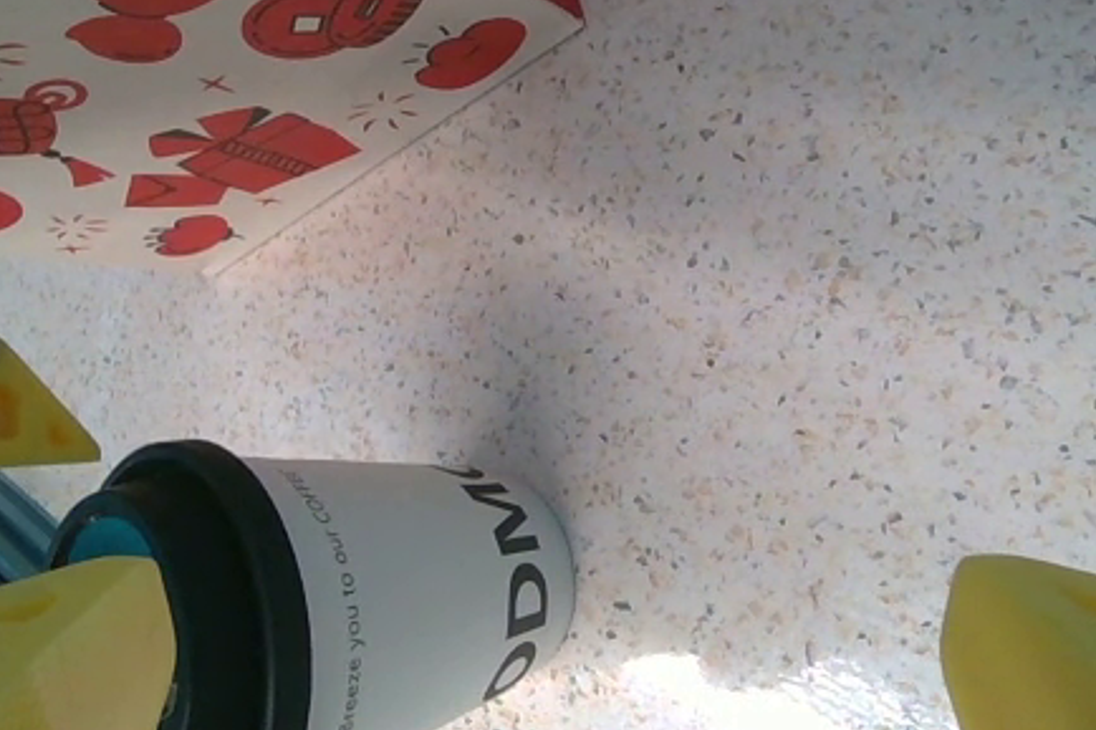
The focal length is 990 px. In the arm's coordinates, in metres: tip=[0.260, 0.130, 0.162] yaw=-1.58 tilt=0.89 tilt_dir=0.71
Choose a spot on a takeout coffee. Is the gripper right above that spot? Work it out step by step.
Takeout coffee: pixel (385, 607)
Where the gripper would land: (1008, 487)
Gap right in the image ~ -0.109 m
Gap up in the image ~ -0.025 m
Image right, in the arm's axes = (cos(yaw), sin(yaw)) = (cos(-1.58), sin(-1.58)) = (-0.009, -1.000)
Image up, in the arm's axes = (-sin(yaw), cos(yaw)) = (1.000, -0.009)
Move = gap right * image right + gap up * image up = -0.109 * (-0.009, -1.000) + (-0.025) * (1.000, -0.009) = (-0.024, 0.109) m
New position = tip + move = (0.260, 0.130) + (-0.024, 0.109) = (0.236, 0.239) m
Distance to move = sqrt((-0.024)**2 + 0.109**2) = 0.112 m
Lined up (within 0.02 m)? 0.112 >= 0.02, so no
